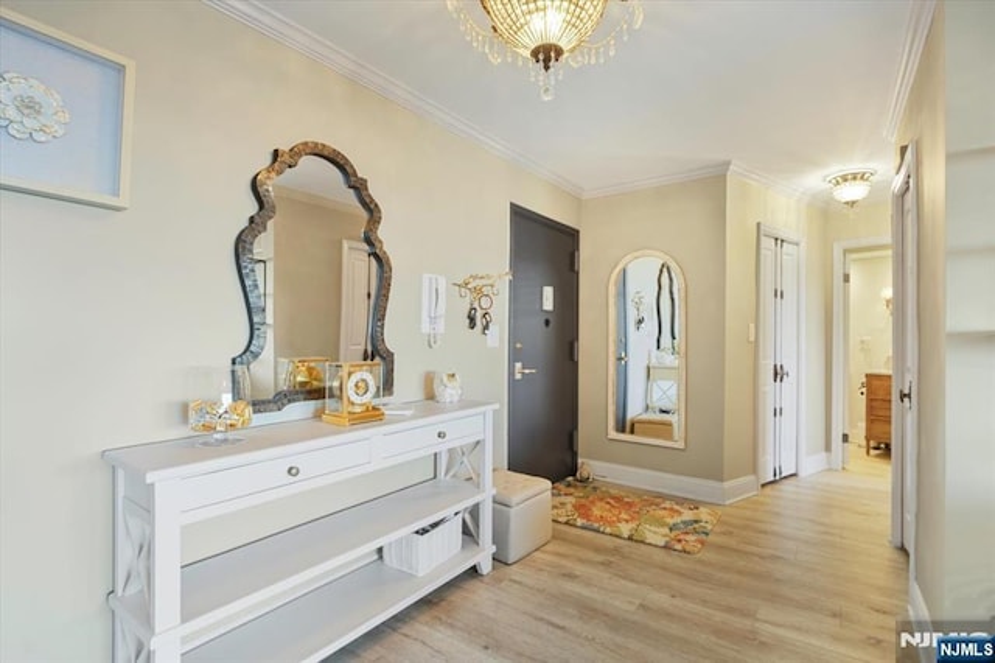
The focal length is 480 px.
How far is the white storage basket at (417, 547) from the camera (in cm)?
230.9
